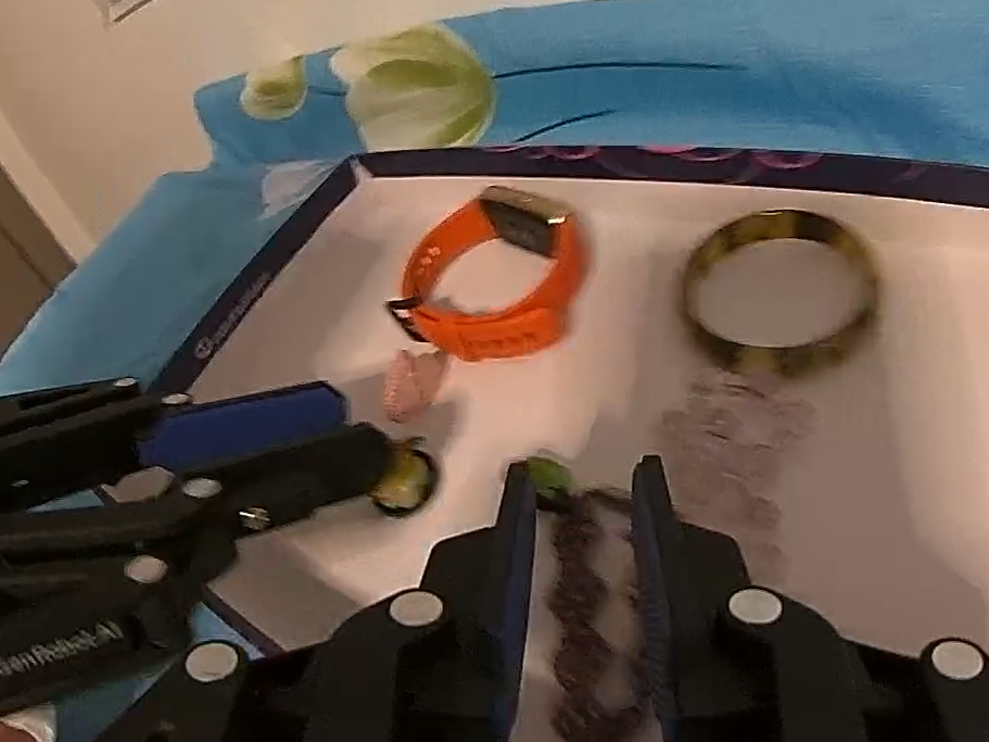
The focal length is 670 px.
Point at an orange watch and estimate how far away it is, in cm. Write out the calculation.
Pixel: (530, 222)
Endpoints: (459, 358), (528, 192)
Span in pixels = √((528 - 459)² + (358 - 192)²) = 180 px
True span ≈ 6.2 cm
Depth = focal length · true span / span in pixels = 670 · 6.2 / 180 = 23.1 cm
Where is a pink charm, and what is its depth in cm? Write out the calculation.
Pixel: (415, 379)
Endpoints: (397, 422), (423, 354)
Span in pixels = √((423 - 397)² + (422 - 354)²) = 73 px
True span ≈ 2.4 cm
Depth = focal length · true span / span in pixels = 670 · 2.4 / 73 = 22.0 cm
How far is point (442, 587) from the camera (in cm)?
8.6
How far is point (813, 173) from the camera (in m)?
0.19
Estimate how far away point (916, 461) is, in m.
0.15
